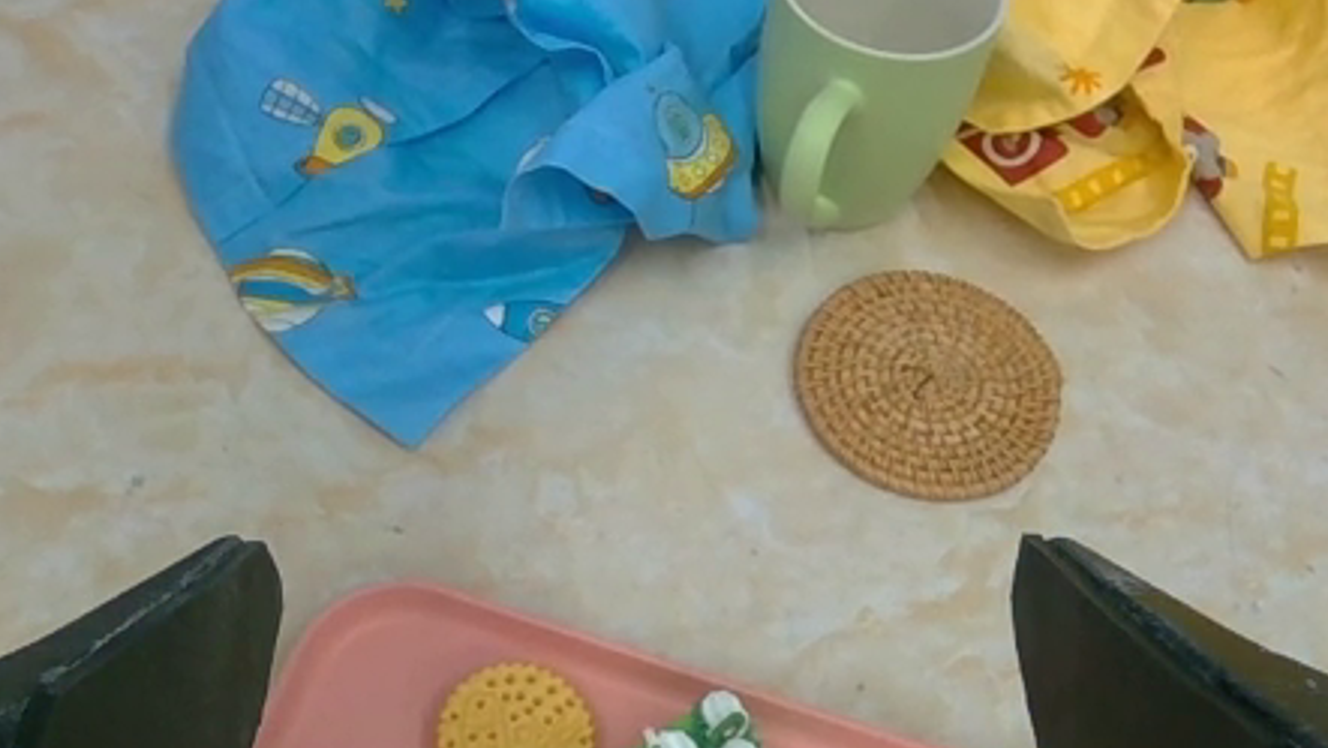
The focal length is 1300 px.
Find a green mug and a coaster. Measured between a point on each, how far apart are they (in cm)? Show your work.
Green mug: pixel (878, 58), depth ≈ 42.7 cm
Coaster: pixel (926, 386), depth ≈ 47.4 cm
Offset in the image plane ≈ 11.0 cm
Depth offset = 47.4 - 42.7 = 4.7 cm
Total distance = sqrt(offset in the image plane^2 + depth offset^2) = sqrt(11.0^2 + 4.7^2) = 12.0 cm
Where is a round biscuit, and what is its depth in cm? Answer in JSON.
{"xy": [512, 740], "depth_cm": 38.3}
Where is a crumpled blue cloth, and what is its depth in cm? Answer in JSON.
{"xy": [458, 133], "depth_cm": 51.4}
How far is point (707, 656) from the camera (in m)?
0.416
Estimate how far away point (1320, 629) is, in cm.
43.7
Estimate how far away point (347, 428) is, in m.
0.453
